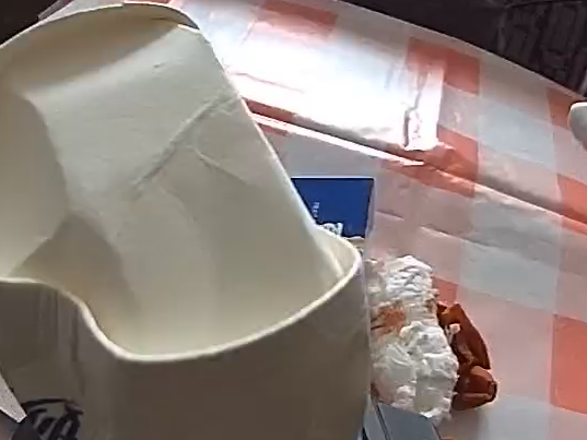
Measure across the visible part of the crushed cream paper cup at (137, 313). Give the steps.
True span ≈ 4.0 cm
Edge pixels: (16, 400), (300, 199)
Span in the image = √((300 − 16)² + (400 − 199)²) = 348 px
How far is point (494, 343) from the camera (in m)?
0.310
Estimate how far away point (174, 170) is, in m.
0.075
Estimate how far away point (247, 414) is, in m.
0.068
